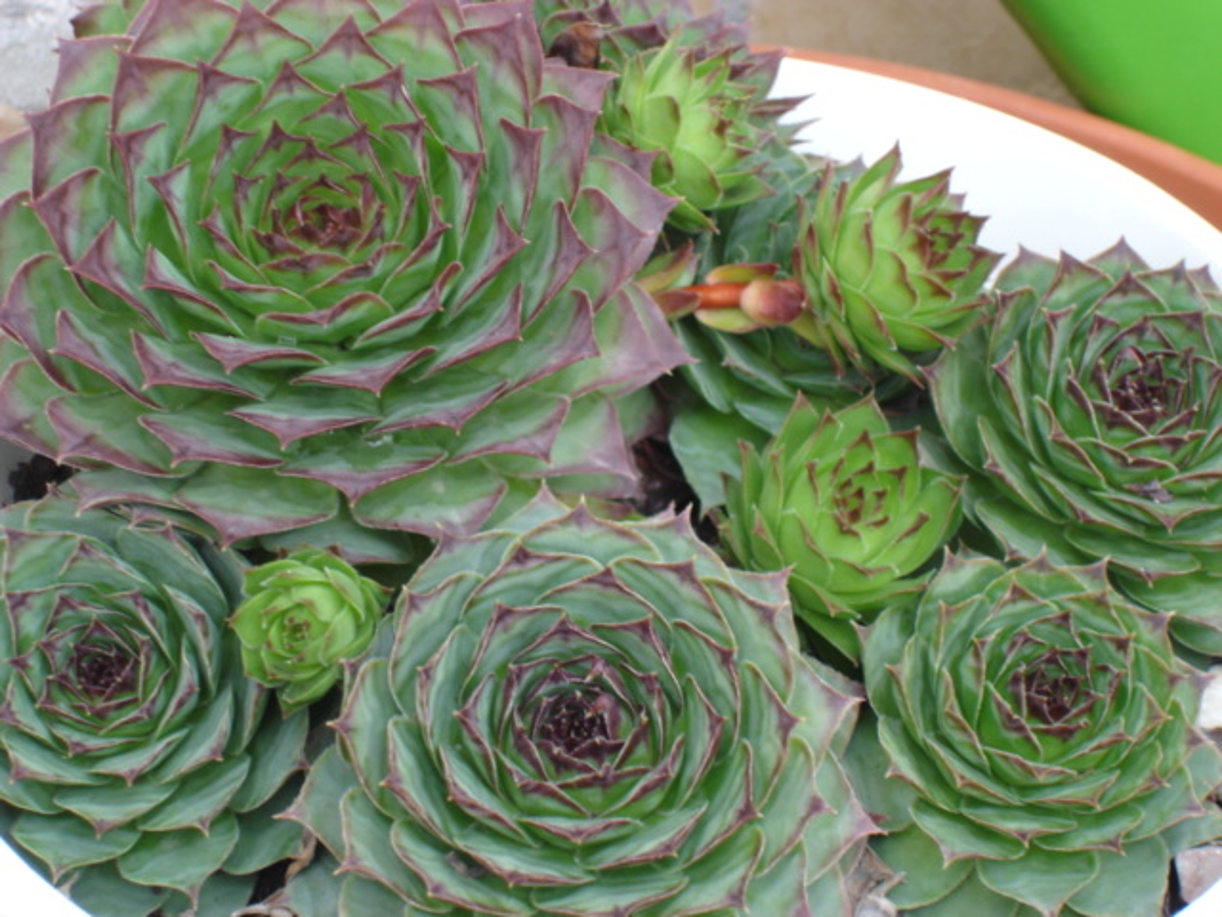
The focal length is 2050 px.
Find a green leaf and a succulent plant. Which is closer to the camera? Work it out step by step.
Green leaf: pixel (69, 841), depth ≈ 25.8 cm
Succulent plant: pixel (745, 331), depth ≈ 28.9 cm
Compare the depths: 25.8 < 28.9
Answer: green leaf
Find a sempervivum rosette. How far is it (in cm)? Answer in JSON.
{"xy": [841, 514], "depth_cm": 26.6}
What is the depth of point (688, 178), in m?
0.29
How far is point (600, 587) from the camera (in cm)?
24.8
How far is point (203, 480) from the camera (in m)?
0.26
